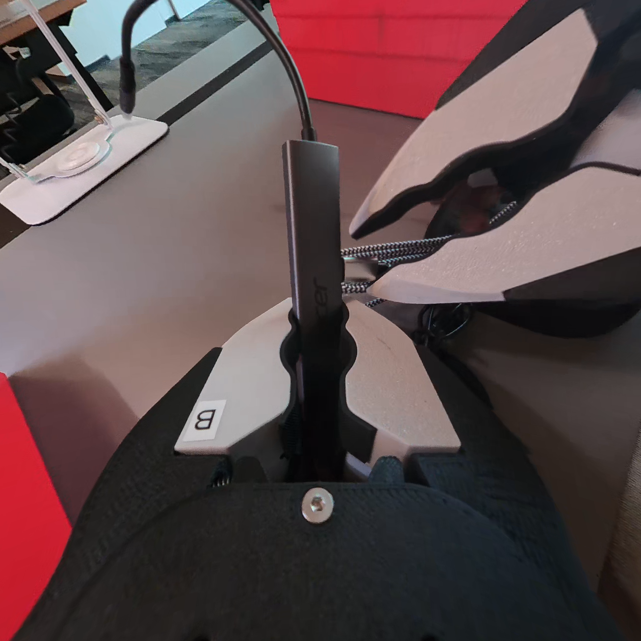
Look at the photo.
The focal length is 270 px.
[INFO] the point at (609, 310) camera distance: 0.145 m
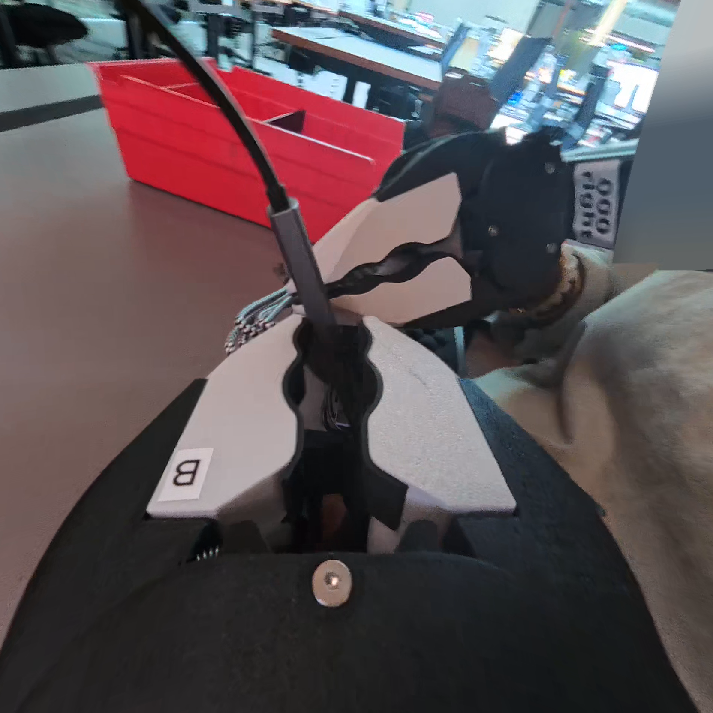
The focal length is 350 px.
[INFO] the point at (599, 547) camera distance: 0.061 m
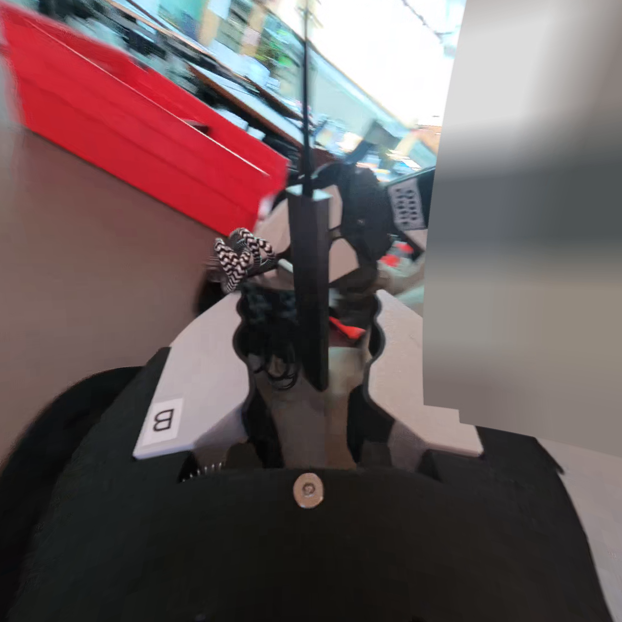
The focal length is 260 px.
[INFO] the point at (445, 541) camera distance: 0.043 m
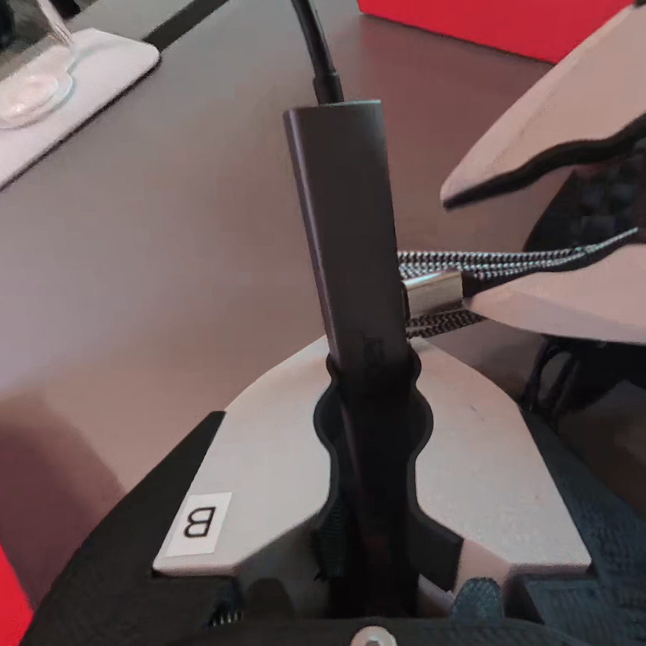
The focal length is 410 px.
[INFO] the point at (319, 431) camera distance: 0.088 m
